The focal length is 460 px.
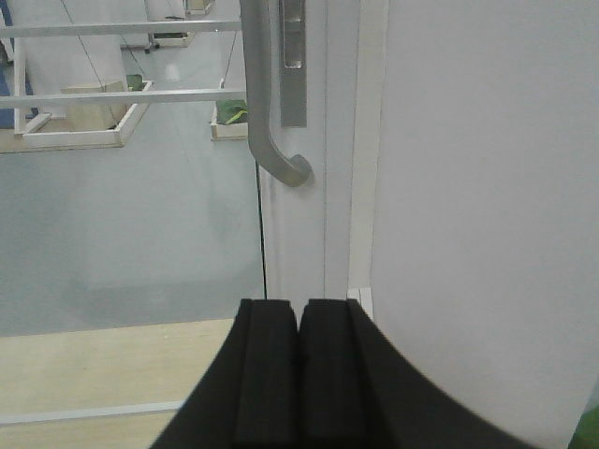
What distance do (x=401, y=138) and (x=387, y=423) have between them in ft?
1.60

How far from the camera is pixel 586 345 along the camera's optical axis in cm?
71.2

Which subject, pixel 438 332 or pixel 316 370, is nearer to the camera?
pixel 316 370

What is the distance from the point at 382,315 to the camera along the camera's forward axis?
2.213 ft

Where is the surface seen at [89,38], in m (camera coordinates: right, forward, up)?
(-0.209, 0.467, 0.169)

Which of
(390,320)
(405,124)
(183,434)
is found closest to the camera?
(183,434)

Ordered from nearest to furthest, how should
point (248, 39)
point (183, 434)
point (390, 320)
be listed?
point (183, 434) → point (248, 39) → point (390, 320)

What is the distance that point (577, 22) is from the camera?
1.565 ft

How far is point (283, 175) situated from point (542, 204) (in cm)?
33.6

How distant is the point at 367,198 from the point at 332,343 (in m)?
0.48

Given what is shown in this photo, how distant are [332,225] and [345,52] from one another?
0.20m

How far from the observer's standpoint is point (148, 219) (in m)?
0.62

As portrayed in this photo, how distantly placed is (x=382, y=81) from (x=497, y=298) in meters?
0.36

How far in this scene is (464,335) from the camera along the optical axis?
2.295 feet

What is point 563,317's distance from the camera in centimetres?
68.5

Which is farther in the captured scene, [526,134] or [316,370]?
[526,134]

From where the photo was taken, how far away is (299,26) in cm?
46.0

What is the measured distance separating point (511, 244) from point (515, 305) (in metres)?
0.11

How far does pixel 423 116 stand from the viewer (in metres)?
0.51

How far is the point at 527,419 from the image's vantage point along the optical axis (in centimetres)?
79.6

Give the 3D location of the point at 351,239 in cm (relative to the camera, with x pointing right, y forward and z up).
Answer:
(6.6, 58.8, -4.0)

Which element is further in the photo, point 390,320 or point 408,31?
point 390,320

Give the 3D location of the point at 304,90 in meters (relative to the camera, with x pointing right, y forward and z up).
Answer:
(0.006, 0.489, 0.124)
